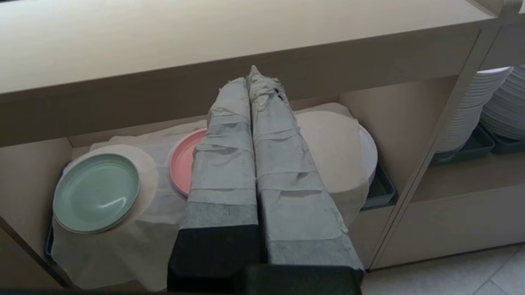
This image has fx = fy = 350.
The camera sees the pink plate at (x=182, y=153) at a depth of 83.8 cm.
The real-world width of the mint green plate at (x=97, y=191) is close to 18.6 cm.
